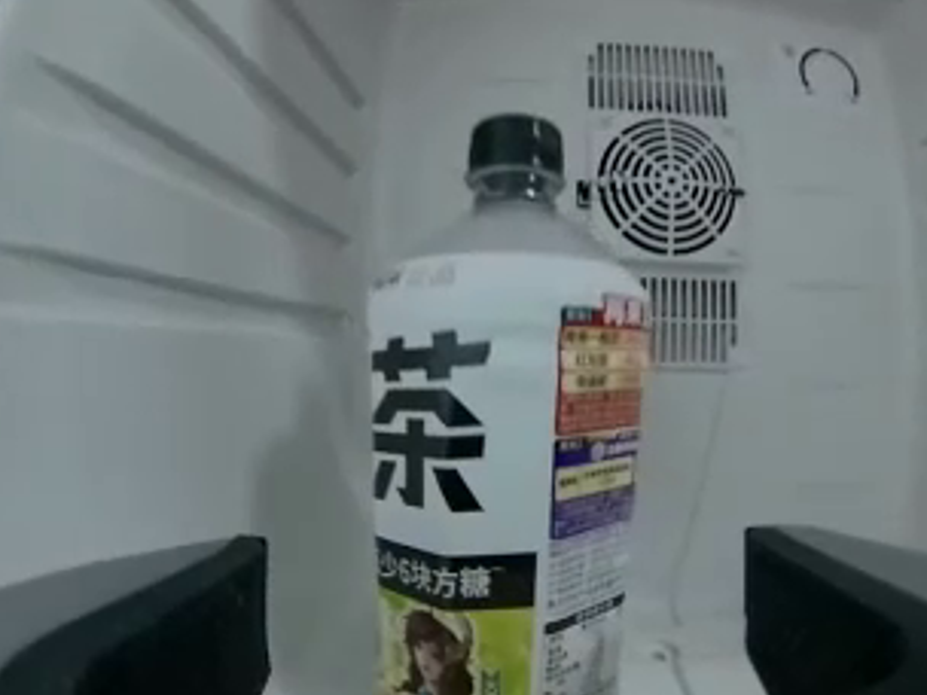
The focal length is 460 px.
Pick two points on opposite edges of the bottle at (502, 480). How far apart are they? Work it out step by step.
Actual size ≈ 6.8 cm
Endpoints: (373, 480), (635, 480)
Size in the image = 635 − 373 = 262 px
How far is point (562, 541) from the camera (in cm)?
10.3
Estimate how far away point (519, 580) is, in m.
0.099
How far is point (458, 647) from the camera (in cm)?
9.9
